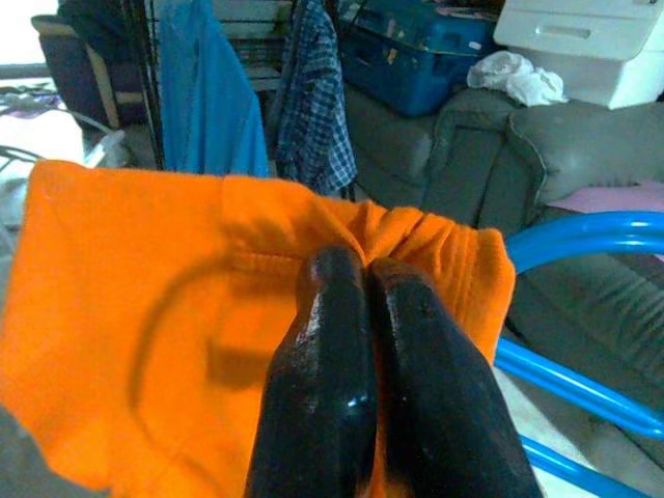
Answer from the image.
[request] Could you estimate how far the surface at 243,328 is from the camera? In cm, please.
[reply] Roughly 12.2cm
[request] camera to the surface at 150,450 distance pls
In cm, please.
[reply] Roughly 13.3cm
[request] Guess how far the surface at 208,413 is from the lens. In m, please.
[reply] Roughly 0.127m
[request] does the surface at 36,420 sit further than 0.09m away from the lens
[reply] Yes
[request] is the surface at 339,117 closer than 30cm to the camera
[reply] No
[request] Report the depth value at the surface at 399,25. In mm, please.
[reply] Roughly 1181mm
